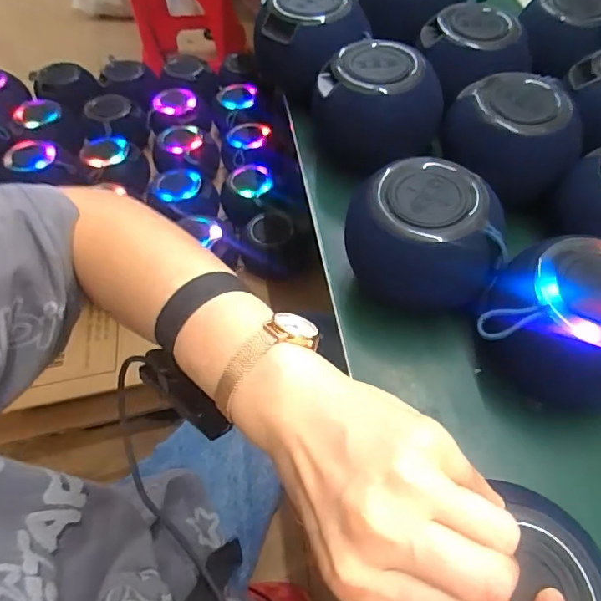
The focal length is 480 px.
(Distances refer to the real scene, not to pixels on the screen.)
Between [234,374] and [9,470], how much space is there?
5.95 inches

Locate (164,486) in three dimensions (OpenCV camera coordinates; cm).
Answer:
(-13.3, 19.5, 53.9)

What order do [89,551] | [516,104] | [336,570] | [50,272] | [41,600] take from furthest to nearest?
1. [516,104]
2. [89,551]
3. [50,272]
4. [41,600]
5. [336,570]

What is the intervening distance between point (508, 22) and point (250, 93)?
0.747 m

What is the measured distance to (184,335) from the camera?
0.282 meters

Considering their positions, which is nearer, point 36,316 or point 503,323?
point 503,323

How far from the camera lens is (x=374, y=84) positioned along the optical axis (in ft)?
1.479

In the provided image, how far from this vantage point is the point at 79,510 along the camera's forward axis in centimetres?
35.6

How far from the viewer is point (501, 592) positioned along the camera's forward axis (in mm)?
167

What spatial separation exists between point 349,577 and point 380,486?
34 millimetres

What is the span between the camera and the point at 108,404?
96.8 centimetres

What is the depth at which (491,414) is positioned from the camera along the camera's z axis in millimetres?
375

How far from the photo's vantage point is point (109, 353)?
91.2cm

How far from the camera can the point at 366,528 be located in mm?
181

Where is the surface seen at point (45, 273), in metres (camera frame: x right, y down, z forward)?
(-0.147, -0.016, 0.326)

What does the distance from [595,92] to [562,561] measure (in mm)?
439

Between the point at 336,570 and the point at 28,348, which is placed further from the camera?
the point at 28,348

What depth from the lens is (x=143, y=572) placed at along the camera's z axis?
0.397m

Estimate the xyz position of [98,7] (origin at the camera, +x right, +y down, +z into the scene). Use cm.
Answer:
(-80.5, -122.4, 223.6)

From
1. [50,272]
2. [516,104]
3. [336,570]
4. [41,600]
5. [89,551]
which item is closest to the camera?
[336,570]

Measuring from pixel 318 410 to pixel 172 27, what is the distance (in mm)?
2124

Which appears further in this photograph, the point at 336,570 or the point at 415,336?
the point at 415,336

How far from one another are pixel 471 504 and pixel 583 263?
21.6 centimetres
